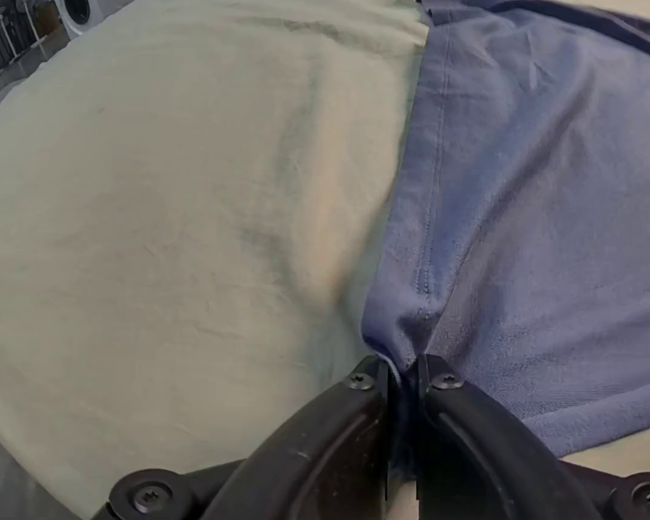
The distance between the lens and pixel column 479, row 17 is 24.0 cm.
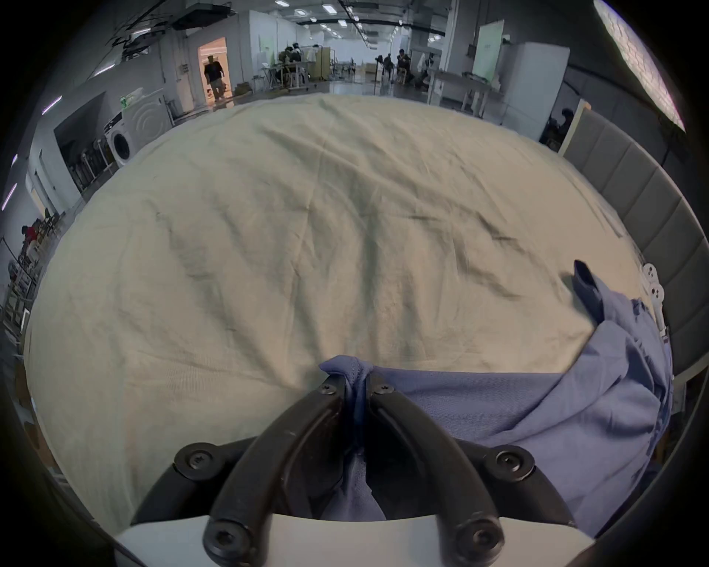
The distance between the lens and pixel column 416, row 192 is 17.8 cm.
